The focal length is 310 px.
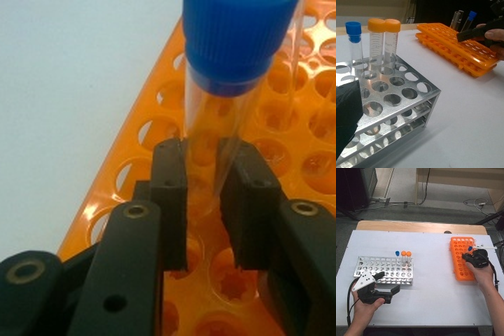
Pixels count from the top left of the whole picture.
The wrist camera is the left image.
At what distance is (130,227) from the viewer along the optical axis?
6.8 centimetres

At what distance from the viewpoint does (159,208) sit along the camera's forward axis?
7.5cm

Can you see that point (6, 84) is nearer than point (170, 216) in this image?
No

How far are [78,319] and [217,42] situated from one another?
0.161 feet

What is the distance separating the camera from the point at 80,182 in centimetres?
18.0

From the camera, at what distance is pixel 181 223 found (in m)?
0.08

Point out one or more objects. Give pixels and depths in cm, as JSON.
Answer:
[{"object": "orange rack", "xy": [331, 161], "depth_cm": 11.4}, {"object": "blue cap", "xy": [234, 53], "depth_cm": 5.1}]

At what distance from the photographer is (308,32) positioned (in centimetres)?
15.2

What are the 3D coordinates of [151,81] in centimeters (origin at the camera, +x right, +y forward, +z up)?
(-0.8, 14.7, 4.1)

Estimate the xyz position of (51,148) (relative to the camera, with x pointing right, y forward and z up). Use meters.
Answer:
(-0.073, 0.195, 0.012)

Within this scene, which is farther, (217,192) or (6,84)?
(6,84)

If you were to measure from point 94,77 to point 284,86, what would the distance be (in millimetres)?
140

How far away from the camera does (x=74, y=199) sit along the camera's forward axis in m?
0.17

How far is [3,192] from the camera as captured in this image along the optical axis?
18.3 cm

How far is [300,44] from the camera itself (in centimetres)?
15.0

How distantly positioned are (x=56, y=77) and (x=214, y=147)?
0.620ft

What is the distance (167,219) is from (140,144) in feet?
0.19
